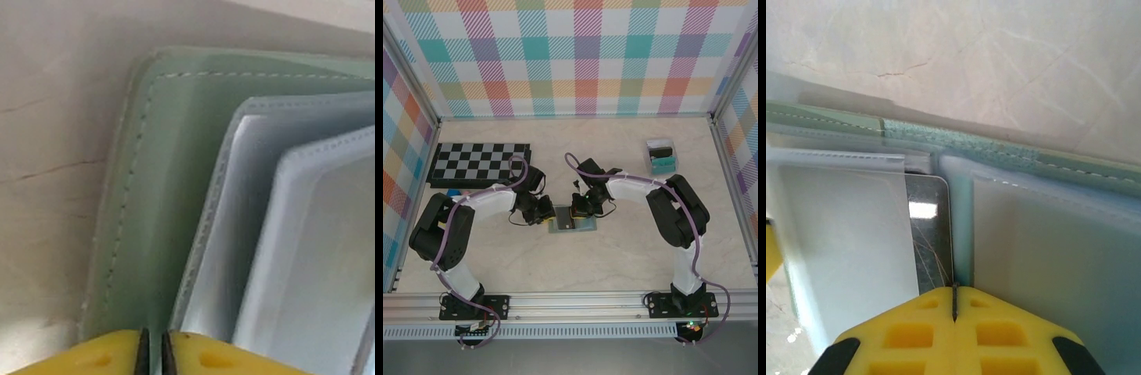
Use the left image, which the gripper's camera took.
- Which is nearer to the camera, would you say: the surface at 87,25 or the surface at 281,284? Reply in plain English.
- That's the surface at 87,25.
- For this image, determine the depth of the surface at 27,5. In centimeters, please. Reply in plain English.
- I'd say 7.1 cm.
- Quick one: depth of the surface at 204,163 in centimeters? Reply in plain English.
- Roughly 9.8 cm from the viewpoint.
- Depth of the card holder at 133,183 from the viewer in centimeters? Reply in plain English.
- That's 9.2 cm.
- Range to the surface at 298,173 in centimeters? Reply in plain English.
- About 9.5 cm from the camera.
